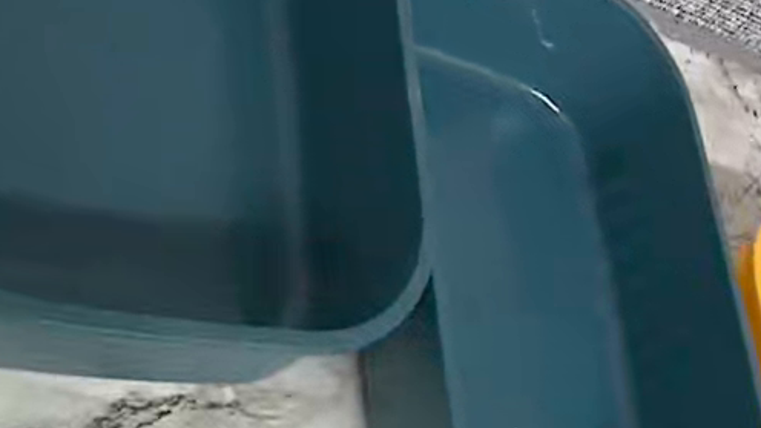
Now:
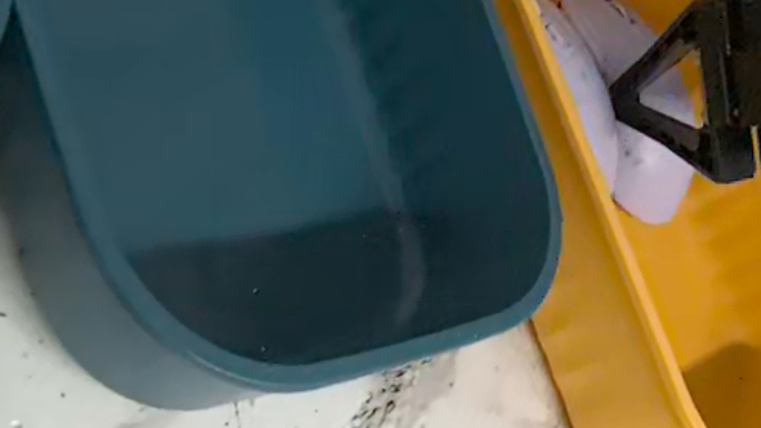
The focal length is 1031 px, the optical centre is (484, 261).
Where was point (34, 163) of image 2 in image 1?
[399, 376]
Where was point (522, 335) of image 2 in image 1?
out of view
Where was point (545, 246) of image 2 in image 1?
out of view
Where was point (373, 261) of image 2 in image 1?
out of view
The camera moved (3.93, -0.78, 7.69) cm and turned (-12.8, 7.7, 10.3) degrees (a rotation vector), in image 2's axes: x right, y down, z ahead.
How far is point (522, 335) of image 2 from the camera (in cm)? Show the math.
In image 1: out of view, so can't triangulate
Depth ≈ 39.7 cm
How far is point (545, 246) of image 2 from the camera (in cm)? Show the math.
In image 1: out of view, so can't triangulate
Depth ≈ 32.1 cm
